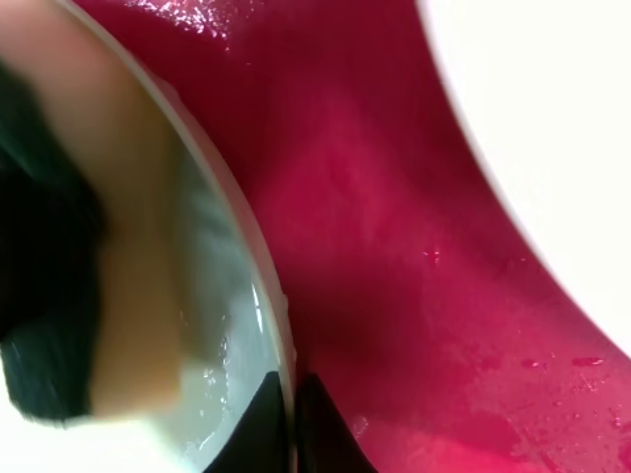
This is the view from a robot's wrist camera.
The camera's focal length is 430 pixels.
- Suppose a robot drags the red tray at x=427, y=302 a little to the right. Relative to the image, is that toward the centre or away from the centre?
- away from the centre
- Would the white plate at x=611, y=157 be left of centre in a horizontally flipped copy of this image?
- yes
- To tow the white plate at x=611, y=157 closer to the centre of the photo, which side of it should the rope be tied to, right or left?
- left
